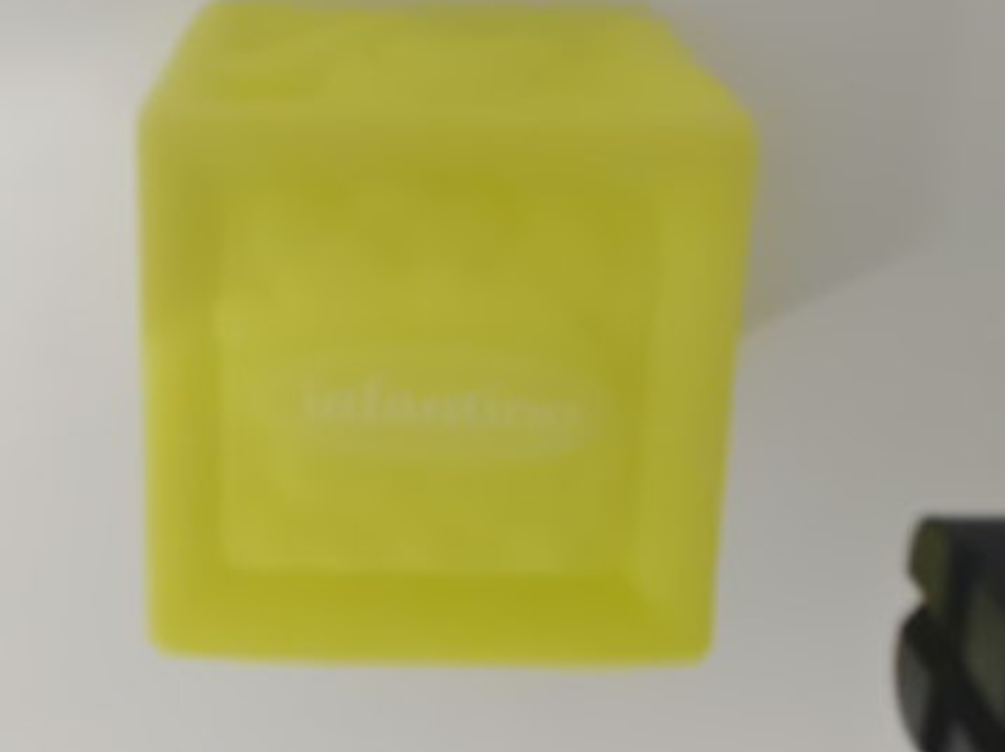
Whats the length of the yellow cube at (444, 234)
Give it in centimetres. 7.3
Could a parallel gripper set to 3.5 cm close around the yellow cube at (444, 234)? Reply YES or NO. NO
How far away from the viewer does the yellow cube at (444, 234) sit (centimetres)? 12.2
